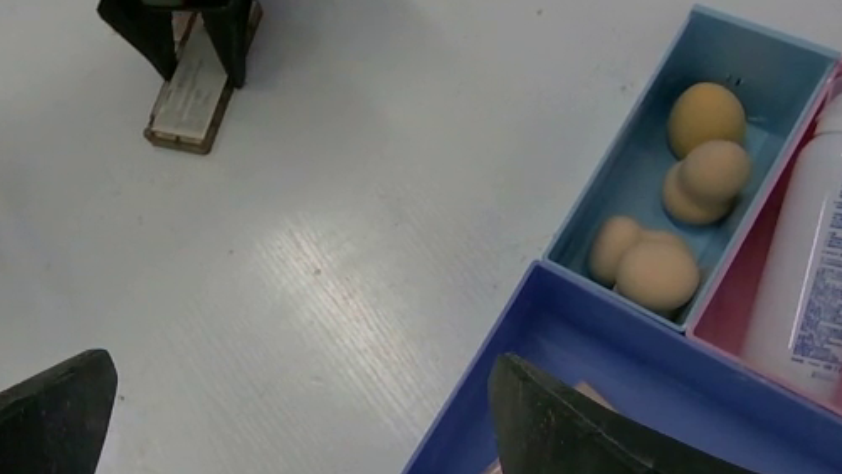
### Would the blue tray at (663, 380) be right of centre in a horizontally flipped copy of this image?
no

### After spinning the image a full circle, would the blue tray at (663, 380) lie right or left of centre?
right

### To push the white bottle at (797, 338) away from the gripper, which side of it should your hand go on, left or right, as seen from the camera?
left

